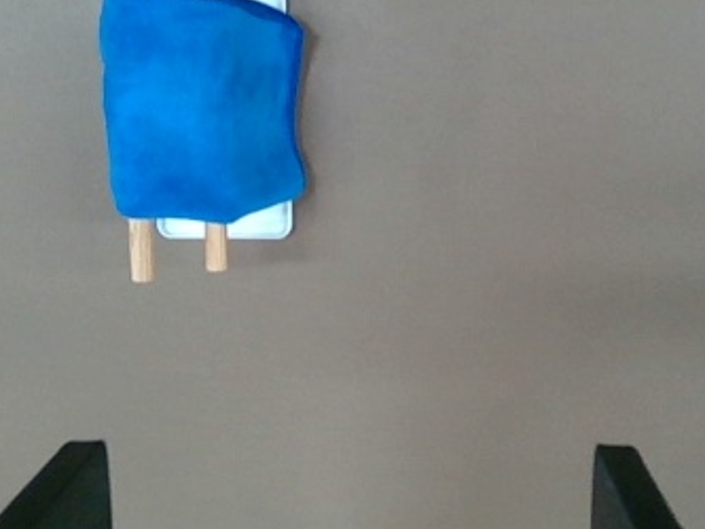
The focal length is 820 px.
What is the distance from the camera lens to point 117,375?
697 millimetres

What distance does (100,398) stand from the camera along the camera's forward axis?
2.309 feet

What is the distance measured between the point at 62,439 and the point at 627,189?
50.5 cm

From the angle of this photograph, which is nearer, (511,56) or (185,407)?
(511,56)

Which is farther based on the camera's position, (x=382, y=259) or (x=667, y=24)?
(x=382, y=259)

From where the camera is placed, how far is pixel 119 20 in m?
0.488

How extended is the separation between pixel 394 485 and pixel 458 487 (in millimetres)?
52

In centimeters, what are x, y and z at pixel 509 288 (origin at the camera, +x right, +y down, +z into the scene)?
(12.2, 1.8, 63.8)

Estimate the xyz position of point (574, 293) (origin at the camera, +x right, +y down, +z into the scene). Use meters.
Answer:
(0.173, 0.022, 0.632)

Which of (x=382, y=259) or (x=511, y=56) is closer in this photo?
(x=511, y=56)

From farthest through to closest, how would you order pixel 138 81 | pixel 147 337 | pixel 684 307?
pixel 147 337, pixel 684 307, pixel 138 81

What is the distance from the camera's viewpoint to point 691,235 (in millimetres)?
610

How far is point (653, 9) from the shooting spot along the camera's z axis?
0.575 meters

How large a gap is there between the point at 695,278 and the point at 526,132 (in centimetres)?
17.2

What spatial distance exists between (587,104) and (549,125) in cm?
3.2

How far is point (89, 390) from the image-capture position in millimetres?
703

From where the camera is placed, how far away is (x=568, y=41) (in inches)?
23.15

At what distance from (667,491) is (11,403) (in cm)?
54.3

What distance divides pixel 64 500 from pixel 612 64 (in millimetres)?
541

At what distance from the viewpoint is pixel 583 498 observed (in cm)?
67.1

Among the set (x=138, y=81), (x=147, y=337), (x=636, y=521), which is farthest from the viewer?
(x=147, y=337)

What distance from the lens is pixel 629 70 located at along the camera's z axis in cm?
58.7

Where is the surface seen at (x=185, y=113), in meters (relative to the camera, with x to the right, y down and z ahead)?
(-0.105, -0.096, 0.517)
